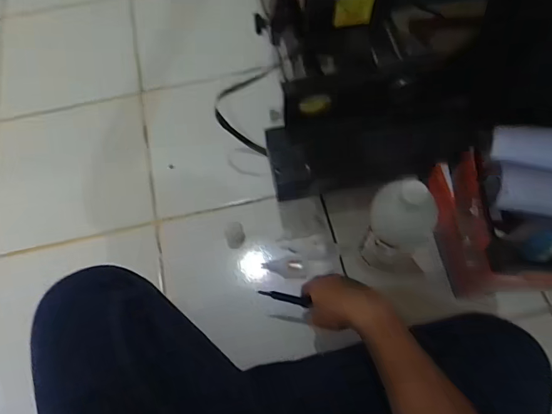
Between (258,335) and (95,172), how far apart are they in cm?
42.5

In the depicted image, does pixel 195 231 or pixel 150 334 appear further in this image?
pixel 195 231

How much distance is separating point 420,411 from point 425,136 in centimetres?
43.2

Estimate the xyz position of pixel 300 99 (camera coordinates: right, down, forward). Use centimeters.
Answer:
(3.6, -15.5, 60.5)

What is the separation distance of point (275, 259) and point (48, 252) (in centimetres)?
41.0

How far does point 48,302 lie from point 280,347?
36.5cm

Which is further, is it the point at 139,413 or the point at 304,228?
the point at 304,228

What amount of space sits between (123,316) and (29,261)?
0.388 m

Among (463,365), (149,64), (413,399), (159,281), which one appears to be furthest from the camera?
(149,64)

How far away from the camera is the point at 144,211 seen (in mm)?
777

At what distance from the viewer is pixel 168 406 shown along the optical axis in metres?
0.462

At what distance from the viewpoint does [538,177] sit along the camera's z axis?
706mm

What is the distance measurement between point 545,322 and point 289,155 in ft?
1.539

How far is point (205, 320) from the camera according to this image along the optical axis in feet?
2.400

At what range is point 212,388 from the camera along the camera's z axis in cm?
49.7

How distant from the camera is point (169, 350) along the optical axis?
0.485m

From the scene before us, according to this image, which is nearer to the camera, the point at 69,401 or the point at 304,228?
the point at 69,401

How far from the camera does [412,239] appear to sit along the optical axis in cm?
50.5

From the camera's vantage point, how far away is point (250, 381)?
0.530 meters

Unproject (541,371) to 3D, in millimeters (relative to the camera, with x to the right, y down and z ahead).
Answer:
(313, 194, 496)

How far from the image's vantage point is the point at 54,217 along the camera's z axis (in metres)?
0.772

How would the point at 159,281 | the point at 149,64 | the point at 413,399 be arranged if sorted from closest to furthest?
1. the point at 413,399
2. the point at 159,281
3. the point at 149,64

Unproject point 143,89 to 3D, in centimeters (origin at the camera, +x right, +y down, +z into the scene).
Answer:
(-27.9, -24.8, 88.7)
